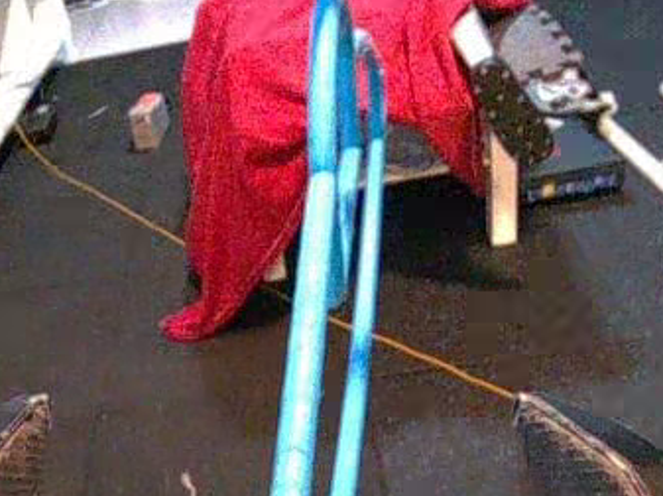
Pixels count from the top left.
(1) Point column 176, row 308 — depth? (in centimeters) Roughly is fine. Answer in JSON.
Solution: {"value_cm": 151}
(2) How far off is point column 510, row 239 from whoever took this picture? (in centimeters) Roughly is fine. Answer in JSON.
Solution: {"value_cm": 158}
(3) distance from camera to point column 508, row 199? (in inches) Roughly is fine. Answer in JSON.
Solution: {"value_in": 61}
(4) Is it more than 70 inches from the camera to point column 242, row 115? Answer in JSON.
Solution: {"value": false}
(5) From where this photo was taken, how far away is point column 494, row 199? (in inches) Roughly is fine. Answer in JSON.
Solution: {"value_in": 61}
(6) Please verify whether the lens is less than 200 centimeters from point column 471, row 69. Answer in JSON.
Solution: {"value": true}
